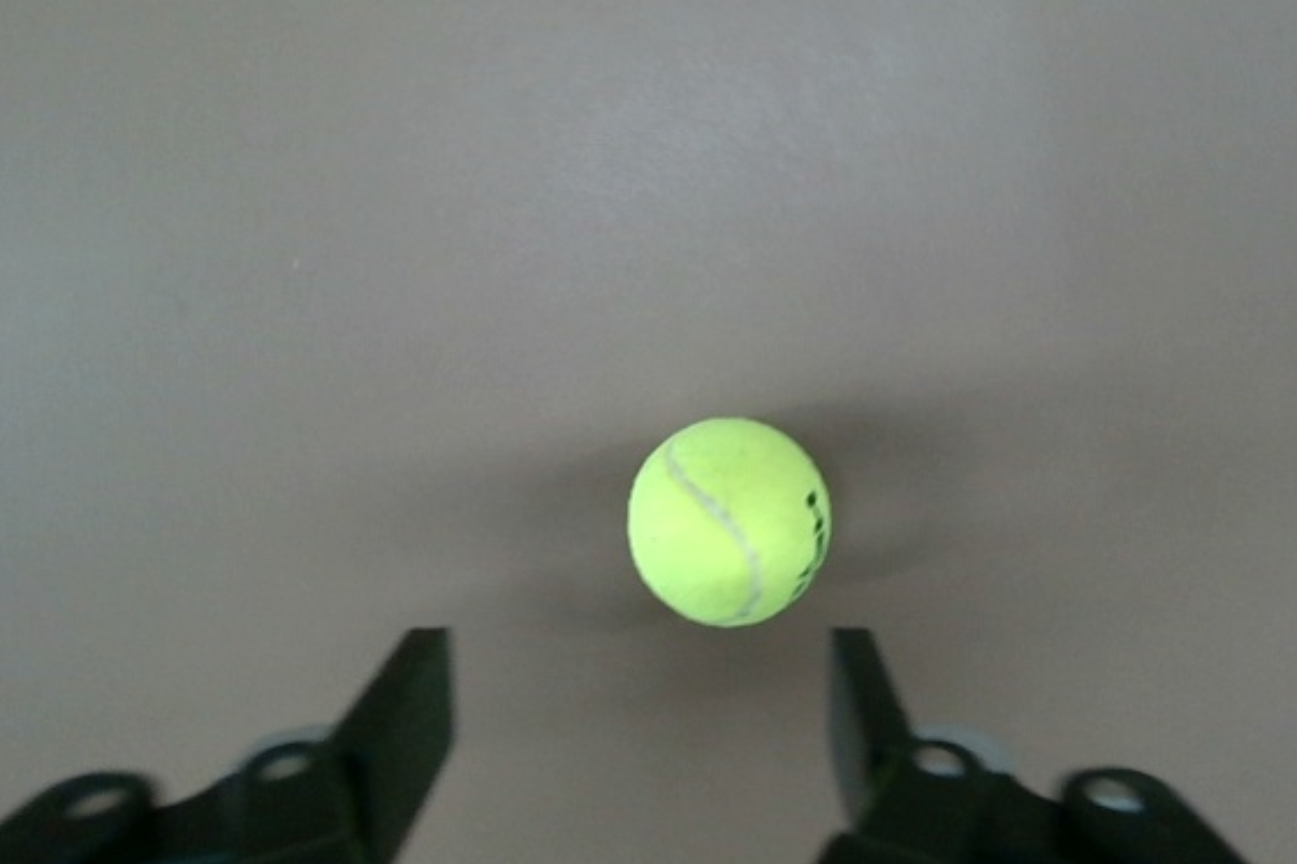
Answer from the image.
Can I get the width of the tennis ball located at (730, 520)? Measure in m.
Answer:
0.065 m
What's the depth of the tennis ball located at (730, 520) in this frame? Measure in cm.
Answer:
26.1 cm
